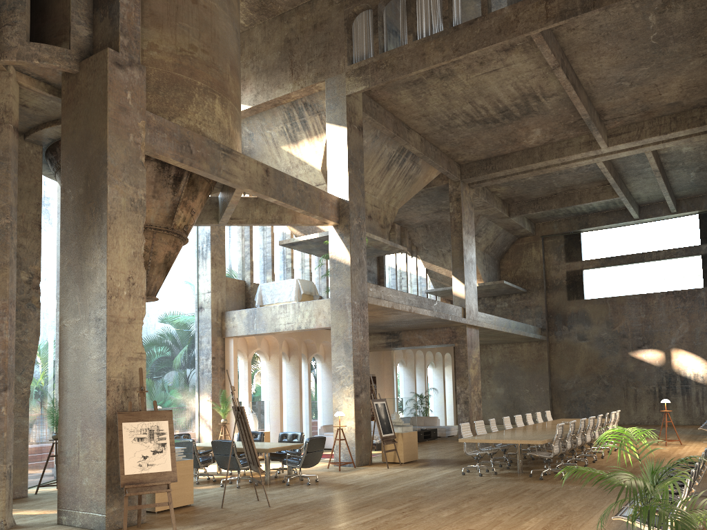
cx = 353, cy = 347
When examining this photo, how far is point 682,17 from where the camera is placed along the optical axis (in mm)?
12705

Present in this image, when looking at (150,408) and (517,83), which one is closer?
(517,83)

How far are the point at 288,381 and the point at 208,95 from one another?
10.1 metres

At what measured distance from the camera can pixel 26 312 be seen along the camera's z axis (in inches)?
419

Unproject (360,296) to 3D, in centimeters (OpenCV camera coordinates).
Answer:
(16, -121, 1444)

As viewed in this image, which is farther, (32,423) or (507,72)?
(32,423)

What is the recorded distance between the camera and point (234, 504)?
9555 mm

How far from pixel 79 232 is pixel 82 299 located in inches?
37.5

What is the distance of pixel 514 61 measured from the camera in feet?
46.7

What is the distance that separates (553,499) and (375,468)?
5.03 m

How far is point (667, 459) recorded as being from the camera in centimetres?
1370

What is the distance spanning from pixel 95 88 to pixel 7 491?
562 centimetres

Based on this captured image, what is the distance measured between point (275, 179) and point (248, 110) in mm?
5008

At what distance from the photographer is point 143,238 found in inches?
337

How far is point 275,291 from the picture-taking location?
16.7 metres

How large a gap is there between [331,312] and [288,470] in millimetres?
4070

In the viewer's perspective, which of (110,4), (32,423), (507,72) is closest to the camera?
(110,4)

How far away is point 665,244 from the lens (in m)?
51.5

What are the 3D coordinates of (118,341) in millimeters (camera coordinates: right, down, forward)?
(-3139, -77, 8101)

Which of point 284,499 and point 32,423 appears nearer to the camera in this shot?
point 284,499

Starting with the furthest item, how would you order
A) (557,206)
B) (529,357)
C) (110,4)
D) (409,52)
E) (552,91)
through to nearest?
(529,357) → (557,206) → (552,91) → (409,52) → (110,4)

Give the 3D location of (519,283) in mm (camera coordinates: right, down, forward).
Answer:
(7866, -3020, 28743)

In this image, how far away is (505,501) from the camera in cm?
920
